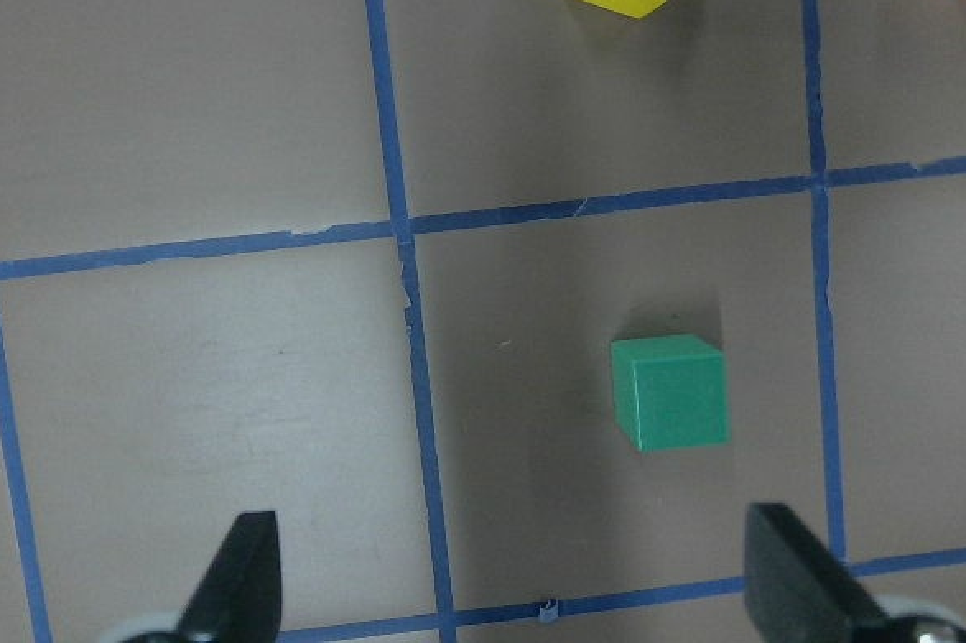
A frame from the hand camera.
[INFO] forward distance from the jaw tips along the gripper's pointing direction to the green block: 23.4 centimetres
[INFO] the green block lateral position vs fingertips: Right by 10.2 centimetres
